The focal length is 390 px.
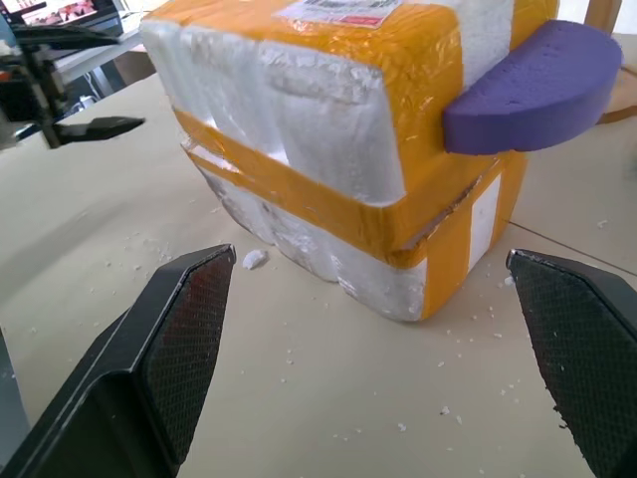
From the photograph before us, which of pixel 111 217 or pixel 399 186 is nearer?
pixel 399 186

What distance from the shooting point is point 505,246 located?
0.318 metres

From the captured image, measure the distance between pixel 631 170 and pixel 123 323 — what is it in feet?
1.407

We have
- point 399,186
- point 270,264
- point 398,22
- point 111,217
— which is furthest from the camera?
point 111,217

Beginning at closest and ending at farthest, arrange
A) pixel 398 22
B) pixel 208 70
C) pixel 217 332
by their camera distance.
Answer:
1. pixel 217 332
2. pixel 398 22
3. pixel 208 70

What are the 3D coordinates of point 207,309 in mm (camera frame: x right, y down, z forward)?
(-22, 15, 82)

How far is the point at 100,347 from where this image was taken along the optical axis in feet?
0.200

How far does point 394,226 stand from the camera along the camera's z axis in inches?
7.62

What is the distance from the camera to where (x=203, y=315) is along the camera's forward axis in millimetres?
79

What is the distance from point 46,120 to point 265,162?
253 mm

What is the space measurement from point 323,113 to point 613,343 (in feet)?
0.424

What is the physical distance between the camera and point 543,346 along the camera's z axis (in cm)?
8.6

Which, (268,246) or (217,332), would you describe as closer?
(217,332)

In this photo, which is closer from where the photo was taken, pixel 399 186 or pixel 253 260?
pixel 399 186

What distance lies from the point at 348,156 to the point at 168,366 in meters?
0.128

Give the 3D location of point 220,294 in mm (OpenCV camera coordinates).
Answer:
(-22, 13, 91)

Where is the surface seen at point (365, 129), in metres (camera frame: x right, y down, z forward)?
(0.020, -0.042, 0.154)

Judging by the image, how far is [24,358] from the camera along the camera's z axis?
363 mm

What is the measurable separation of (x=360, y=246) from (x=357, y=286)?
6.0cm

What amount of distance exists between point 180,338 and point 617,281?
82 millimetres

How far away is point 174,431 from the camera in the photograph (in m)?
0.065

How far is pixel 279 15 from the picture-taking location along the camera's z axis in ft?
0.605

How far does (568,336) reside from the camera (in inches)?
3.03
